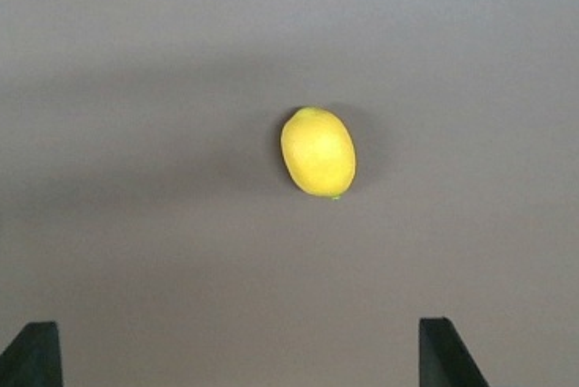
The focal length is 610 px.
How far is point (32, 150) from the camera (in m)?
0.601
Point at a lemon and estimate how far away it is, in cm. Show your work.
Position in the image: (317, 149)
Endpoints: (318, 108), (318, 195)
Size in pixels = 195 - 108 = 87 px
Real size ≈ 7.8 cm
Distance from the camera = focal length * real size / size in pixels = 610 * 7.8 / 87 = 54.7 cm
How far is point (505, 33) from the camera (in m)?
0.566
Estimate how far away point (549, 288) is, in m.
0.612
